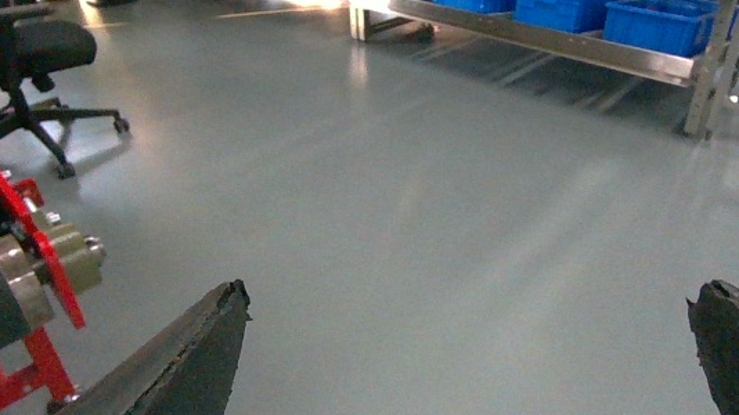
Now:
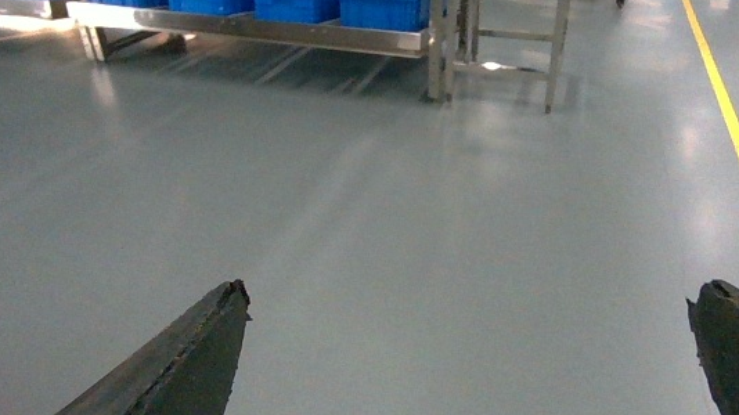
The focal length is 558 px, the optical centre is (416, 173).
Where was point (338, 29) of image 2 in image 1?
[598, 42]
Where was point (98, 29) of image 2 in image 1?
[365, 12]
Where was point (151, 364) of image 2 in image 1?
on the gripper
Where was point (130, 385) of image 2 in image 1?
on the gripper
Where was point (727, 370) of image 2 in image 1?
on the gripper
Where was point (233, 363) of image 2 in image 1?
on the gripper
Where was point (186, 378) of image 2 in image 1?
on the gripper
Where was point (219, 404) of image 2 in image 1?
on the gripper
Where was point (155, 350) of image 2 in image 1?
on the gripper
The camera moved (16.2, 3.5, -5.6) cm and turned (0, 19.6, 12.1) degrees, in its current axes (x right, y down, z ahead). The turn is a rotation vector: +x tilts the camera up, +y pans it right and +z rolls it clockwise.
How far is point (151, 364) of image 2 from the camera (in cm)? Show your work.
In image 1: it moves with the camera, so can't triangulate
Depth by eye ~ 7.6 cm
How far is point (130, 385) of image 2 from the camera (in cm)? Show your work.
In image 1: it moves with the camera, so can't triangulate
Depth by eye ~ 7.2 cm
